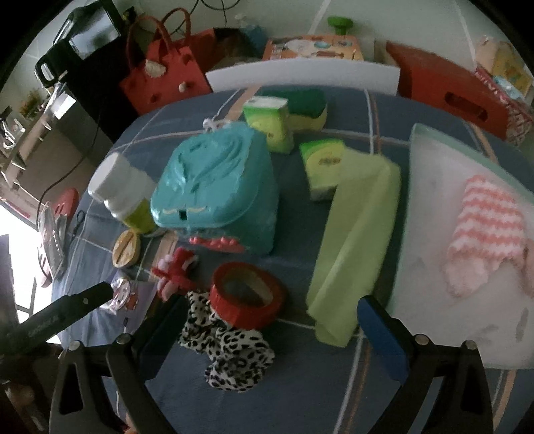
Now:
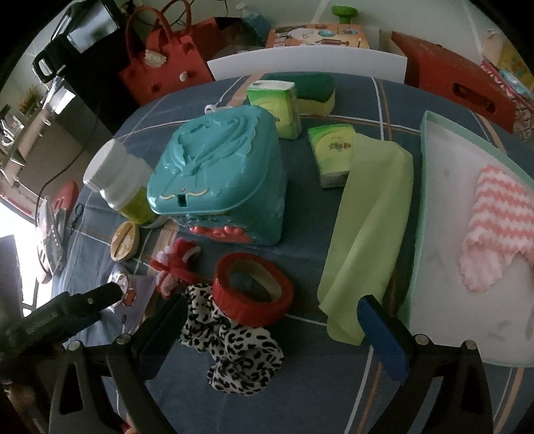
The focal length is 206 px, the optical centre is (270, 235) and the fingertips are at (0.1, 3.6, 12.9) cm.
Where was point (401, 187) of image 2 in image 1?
[386, 200]
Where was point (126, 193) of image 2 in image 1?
[129, 205]
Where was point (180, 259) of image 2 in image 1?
[179, 267]
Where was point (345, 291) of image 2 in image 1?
[332, 298]
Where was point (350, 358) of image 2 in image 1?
[337, 359]
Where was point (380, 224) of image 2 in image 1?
[364, 236]
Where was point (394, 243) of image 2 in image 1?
[379, 252]
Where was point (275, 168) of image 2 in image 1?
[267, 185]
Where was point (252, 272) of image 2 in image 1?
[246, 280]
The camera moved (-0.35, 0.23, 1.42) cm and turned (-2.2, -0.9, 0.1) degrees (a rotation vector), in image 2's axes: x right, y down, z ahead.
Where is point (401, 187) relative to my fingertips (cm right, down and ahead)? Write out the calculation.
Same point in image 1: (386, 200)
Lens distortion: too large to triangulate
Depth by eye ≈ 13.5 cm
Right of the camera ≈ 10.3 cm
Down from the camera ≈ -3.8 cm
From the fingertips = (right, down, depth) − fingertips = (10.3, -3.8, 13.5) − (0.1, 3.6, 12.9) = (10.2, -7.4, 0.6) cm
If I closed now, would that point be between the fingertips? no
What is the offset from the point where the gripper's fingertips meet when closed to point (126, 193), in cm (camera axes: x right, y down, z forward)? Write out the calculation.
Same point in image 1: (129, 205)
Lens distortion: too large to triangulate
Depth by eye ≈ 15.1 cm
Right of the camera ≈ -13.1 cm
Down from the camera ≈ -3.8 cm
From the fingertips = (right, down, depth) − fingertips = (-13.1, -3.8, 15.1) − (0.1, 3.6, 12.9) = (-13.2, -7.4, 2.2) cm
If I closed now, would that point be between the fingertips? no
